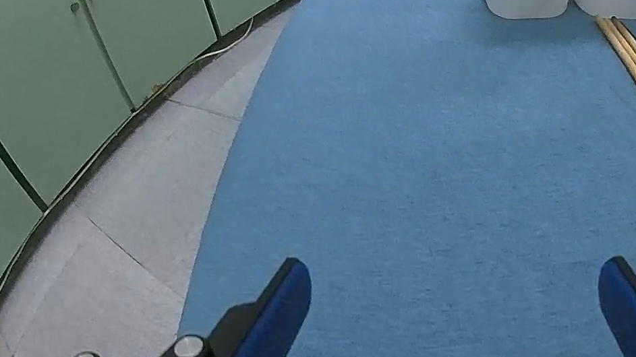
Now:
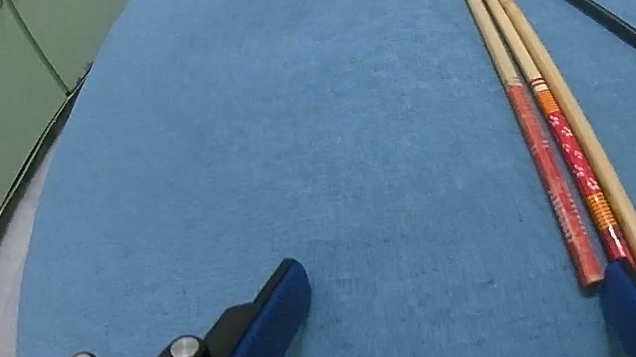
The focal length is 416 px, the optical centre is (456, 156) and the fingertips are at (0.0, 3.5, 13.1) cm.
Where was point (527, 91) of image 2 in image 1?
out of view
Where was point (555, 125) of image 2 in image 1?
out of view
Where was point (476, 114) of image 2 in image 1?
out of view
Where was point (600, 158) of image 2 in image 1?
out of view
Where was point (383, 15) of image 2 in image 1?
[576, 96]
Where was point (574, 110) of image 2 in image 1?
out of view
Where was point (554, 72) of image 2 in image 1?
out of view
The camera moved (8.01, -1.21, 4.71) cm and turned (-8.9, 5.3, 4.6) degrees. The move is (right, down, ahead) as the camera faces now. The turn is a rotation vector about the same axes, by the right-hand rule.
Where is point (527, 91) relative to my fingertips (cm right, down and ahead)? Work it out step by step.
Same point in image 1: out of view, so can't triangulate
Depth by eye ≈ 15.9 cm
Right of the camera = (x - centre x) × depth / focal length = (527 - 456) × 15.9 / 416 = 2.7 cm
Down from the camera = (y - centre y) × depth / focal length = (91 - 156) × 15.9 / 416 = -2.5 cm
Offset = (right, down, depth) - fingertips = (2.7, -2.5, 15.9) - (0.0, 3.5, 13.1) = (2.7, -6.0, 2.8) cm
Would closing now pinch that exact spot? no
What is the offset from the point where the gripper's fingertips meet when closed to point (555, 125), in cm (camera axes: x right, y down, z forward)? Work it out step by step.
Same point in image 1: out of view, so can't triangulate
Depth by eye ≈ 14.3 cm
Right of the camera = (x - centre x) × depth / focal length = (555 - 456) × 14.3 / 416 = 3.4 cm
Down from the camera = (y - centre y) × depth / focal length = (125 - 156) × 14.3 / 416 = -1.1 cm
Offset = (right, down, depth) - fingertips = (3.4, -1.1, 14.3) - (0.0, 3.5, 13.1) = (3.4, -4.6, 1.2) cm
Would closing now pinch that exact spot? no
